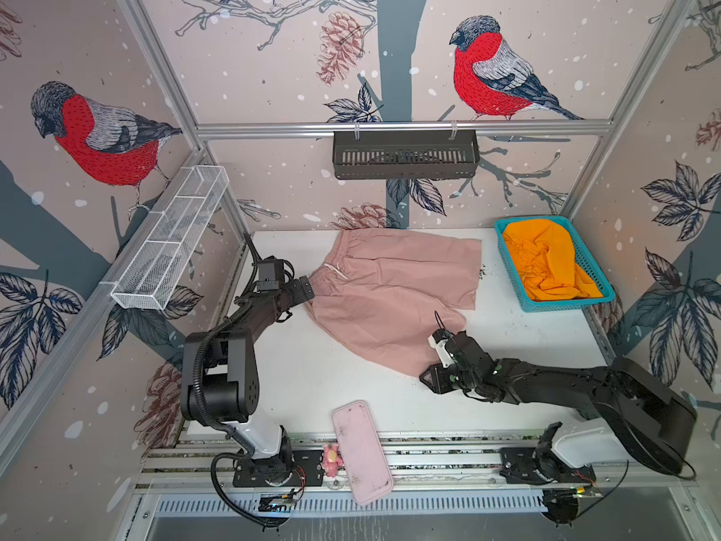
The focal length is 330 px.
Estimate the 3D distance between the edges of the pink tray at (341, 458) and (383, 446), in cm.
9.6
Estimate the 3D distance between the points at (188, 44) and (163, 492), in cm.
103.5
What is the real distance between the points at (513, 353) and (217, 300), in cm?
95.7
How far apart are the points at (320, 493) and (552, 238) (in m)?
0.981
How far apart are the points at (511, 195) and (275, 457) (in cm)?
103.8
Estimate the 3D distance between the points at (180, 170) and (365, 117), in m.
0.532
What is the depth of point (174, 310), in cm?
87.6
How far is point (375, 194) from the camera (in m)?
1.145
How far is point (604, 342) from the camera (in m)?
0.997
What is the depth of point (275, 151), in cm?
102.4
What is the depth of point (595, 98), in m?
0.897
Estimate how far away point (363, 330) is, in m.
0.954
